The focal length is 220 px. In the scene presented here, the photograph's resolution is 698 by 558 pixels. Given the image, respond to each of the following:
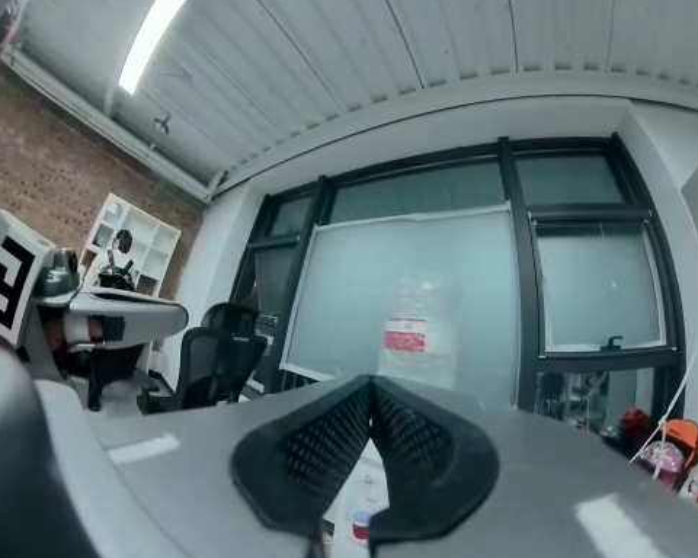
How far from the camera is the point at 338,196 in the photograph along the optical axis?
7.055ft

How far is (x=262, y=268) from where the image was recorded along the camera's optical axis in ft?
7.605

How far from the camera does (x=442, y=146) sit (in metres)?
1.471

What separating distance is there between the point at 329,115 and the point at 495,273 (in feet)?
6.187

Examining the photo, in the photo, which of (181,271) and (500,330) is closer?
(500,330)

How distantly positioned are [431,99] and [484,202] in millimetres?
871

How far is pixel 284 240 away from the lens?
206.7 cm

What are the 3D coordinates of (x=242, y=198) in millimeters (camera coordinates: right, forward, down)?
(-1276, 2400, -937)

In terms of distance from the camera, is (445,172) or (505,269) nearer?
(505,269)

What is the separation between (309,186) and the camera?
7.545ft

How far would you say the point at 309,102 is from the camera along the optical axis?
1.599 m

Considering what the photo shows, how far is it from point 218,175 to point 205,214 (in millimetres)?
646

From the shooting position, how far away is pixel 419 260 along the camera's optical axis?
1.393 m

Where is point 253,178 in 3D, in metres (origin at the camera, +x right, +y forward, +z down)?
(-1.170, 2.429, -1.205)

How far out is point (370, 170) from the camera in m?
1.883

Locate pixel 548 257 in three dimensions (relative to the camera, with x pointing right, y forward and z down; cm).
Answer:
(112.2, 94.8, -11.0)

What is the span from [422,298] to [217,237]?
2.567 metres

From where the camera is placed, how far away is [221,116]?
1827mm

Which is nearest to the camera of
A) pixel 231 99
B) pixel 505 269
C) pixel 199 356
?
pixel 199 356

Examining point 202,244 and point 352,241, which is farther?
point 202,244

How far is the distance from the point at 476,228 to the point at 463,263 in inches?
10.10

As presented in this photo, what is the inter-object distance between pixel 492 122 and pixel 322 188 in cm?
159.3

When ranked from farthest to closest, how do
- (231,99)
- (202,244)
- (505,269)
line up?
(202,244) > (231,99) > (505,269)
